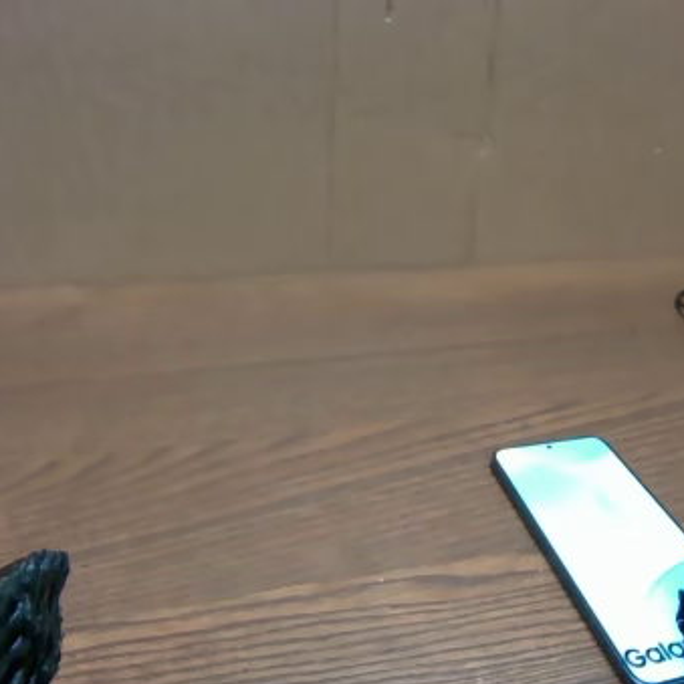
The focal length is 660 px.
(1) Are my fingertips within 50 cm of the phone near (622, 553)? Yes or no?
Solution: Yes.
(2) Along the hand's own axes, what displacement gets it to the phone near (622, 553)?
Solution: Right 11.8 cm, then down 15.4 cm, then forward 17.9 cm.
